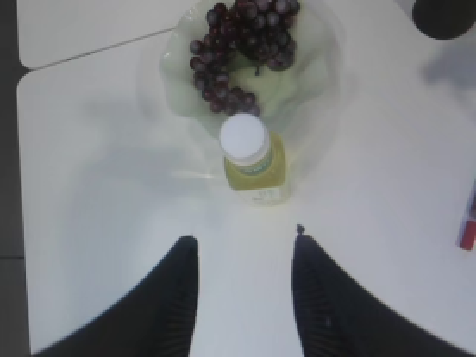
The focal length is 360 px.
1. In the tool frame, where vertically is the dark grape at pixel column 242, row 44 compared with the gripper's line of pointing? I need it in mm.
49 millimetres up in the tool frame.
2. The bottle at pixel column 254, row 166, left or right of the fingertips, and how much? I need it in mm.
That's 10 millimetres to the right.
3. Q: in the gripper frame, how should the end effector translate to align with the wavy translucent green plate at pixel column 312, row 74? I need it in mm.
Slide 90 millimetres to the right and 14 millimetres up.
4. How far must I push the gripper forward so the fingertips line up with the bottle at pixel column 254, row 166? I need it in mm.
About 188 millimetres, forward only.
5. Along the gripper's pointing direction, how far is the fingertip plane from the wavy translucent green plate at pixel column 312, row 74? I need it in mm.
I'd say 381 millimetres.
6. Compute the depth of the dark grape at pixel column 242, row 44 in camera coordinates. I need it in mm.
The dark grape at pixel column 242, row 44 sits about 475 millimetres away.
